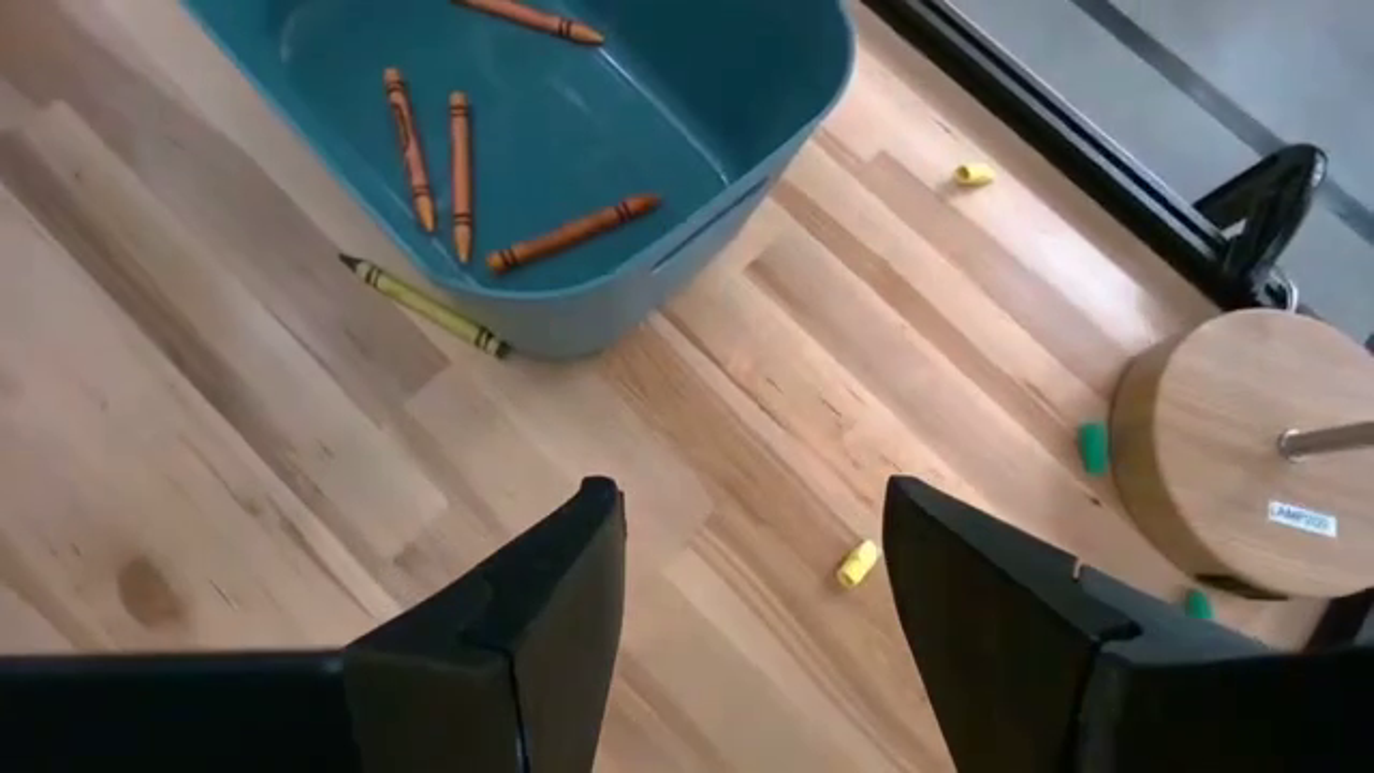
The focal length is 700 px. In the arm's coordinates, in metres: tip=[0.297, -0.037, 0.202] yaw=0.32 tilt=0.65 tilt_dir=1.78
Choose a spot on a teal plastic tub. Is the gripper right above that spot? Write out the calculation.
Teal plastic tub: pixel (647, 129)
Going straight down, the gripper lands at: (683, 564)
Gap right in the image ≈ -0.022 m
Gap up in the image ≈ 0.223 m
Image right, in the arm's axes = (cos(yaw), sin(yaw)) = (cos(0.32), sin(0.32)) = (0.949, 0.315)
Image up, in the arm's axes = (-sin(yaw), cos(yaw)) = (-0.315, 0.949)
Move = gap right × image right + gap up × image up = -0.022 × (0.949, 0.315) + 0.223 × (-0.315, 0.949) = (-0.091, 0.205) m
New position = tip + move = (0.297, -0.037) + (-0.091, 0.205) = (0.206, 0.168) m
Distance to move = √((-0.091)² + 0.205²) = 0.224 m
Lined up (within 0.02 m)? 0.224 ≥ 0.02, so no
